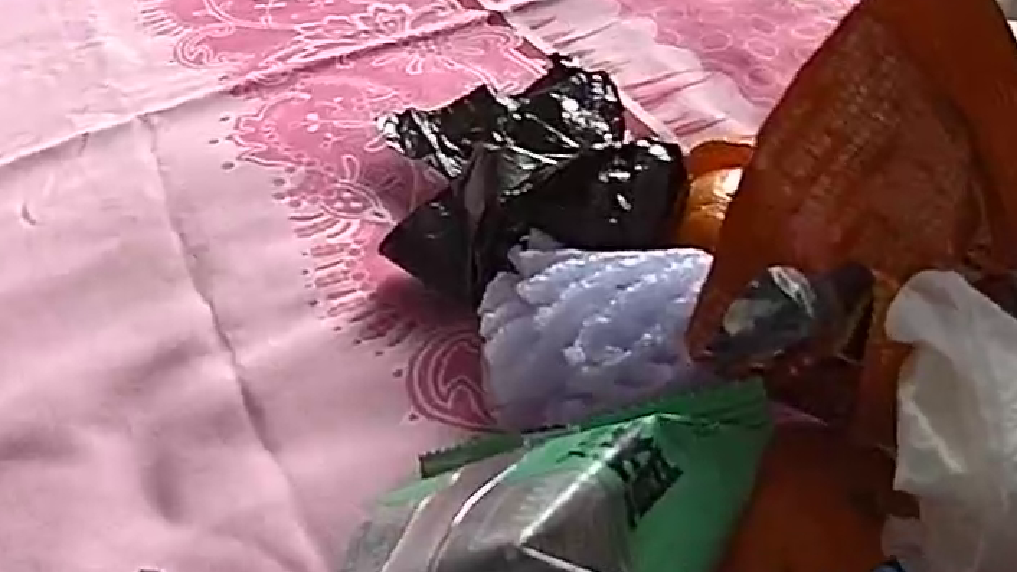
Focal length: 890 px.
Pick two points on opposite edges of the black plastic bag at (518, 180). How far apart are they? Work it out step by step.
True span: about 7.0 cm
Endpoints: (403, 219), (647, 138)
Apparent span = sqrt((647 - 403)^2 + (219 - 138)^2) = 257 px
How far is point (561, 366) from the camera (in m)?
0.175
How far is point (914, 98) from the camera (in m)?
0.143
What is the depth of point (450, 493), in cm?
14.4
